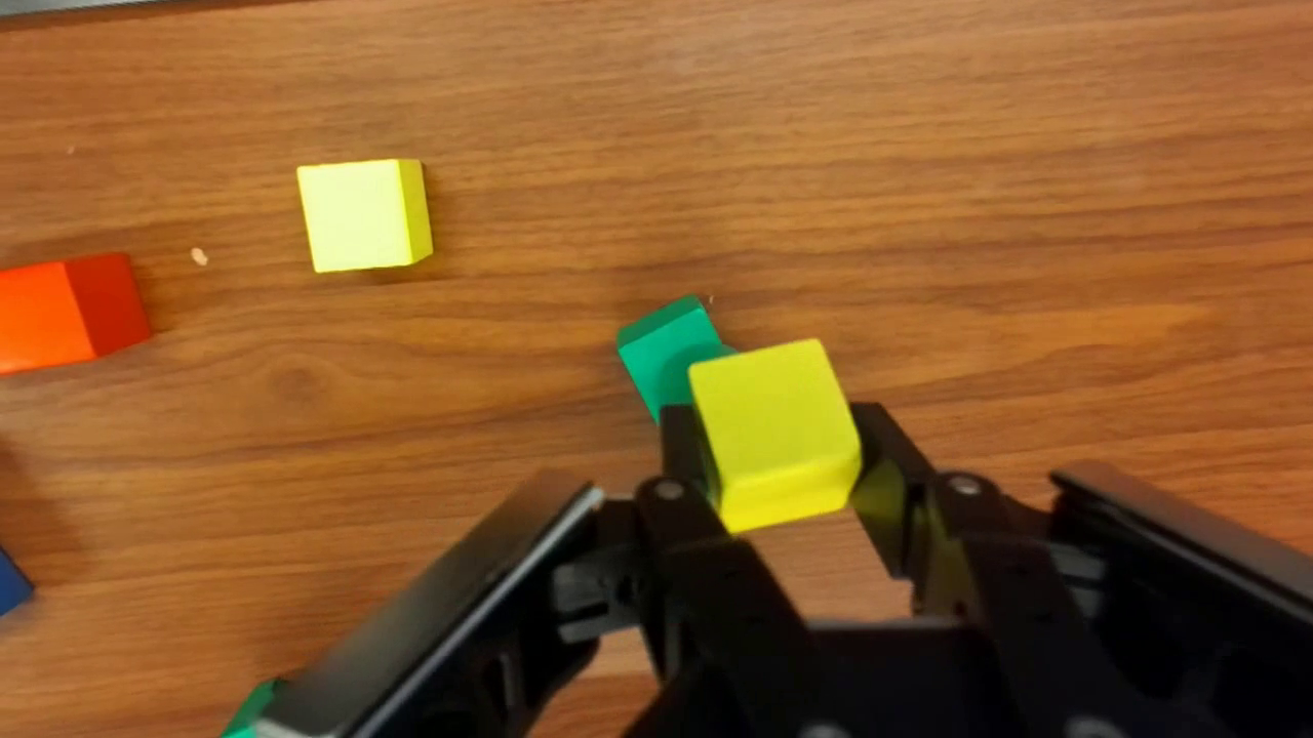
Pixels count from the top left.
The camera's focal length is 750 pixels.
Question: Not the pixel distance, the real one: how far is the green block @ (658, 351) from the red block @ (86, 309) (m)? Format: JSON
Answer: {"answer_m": 0.170}

